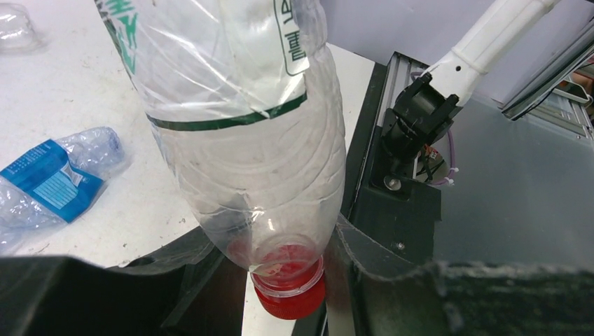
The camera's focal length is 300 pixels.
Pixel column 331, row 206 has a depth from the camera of 0.09 meters.
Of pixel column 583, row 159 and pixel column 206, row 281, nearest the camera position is pixel column 206, row 281.
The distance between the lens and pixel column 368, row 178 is 0.49 meters.
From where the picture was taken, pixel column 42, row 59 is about 0.48 meters away.
